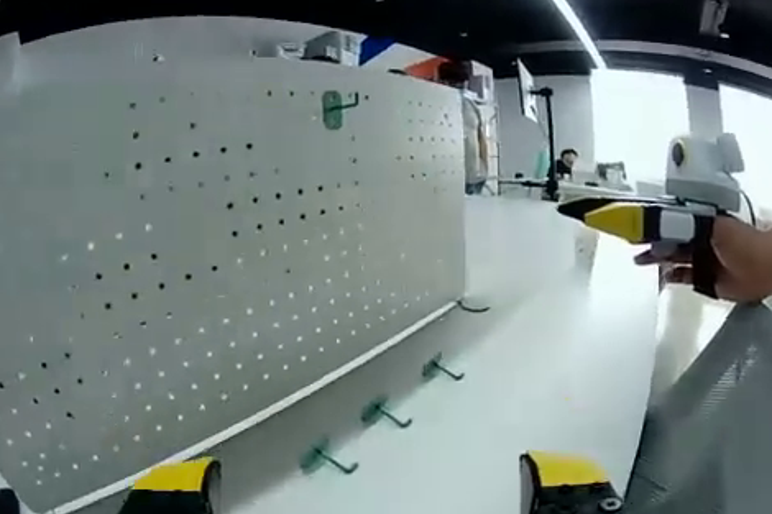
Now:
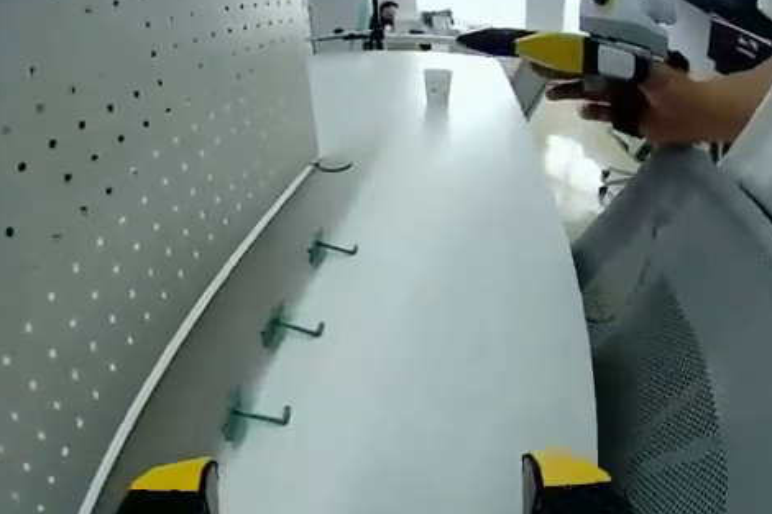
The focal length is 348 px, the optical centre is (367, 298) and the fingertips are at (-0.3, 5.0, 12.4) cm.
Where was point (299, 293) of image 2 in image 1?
[405, 393]
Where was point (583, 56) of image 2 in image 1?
[644, 224]
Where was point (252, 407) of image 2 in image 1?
[331, 453]
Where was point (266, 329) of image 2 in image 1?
[367, 408]
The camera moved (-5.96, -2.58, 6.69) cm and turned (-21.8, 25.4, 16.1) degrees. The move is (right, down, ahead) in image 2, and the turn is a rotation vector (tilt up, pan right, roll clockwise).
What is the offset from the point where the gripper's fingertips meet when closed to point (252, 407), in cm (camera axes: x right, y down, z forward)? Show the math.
In image 1: (331, 453)
Lens distortion: too large to triangulate
Depth by eye ≈ 23.9 cm
Right of the camera ≈ -8.5 cm
Down from the camera ≈ 8.0 cm
Offset = (right, down, depth) - fingertips = (-8.5, 8.0, 23.9) - (-0.3, 5.0, 12.4) = (-8.2, 3.0, 11.5) cm
Would the fingertips close on that exact spot? no
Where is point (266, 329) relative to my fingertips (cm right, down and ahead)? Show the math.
In image 1: (367, 408)
Lens distortion: too large to triangulate
Depth by eye ≈ 27.3 cm
Right of the camera ≈ -8.1 cm
Down from the camera ≈ 2.5 cm
Offset = (right, down, depth) - fingertips = (-8.1, 2.5, 27.3) - (-0.3, 5.0, 12.4) = (-7.8, -2.5, 14.9) cm
Would the fingertips close on that exact spot? no
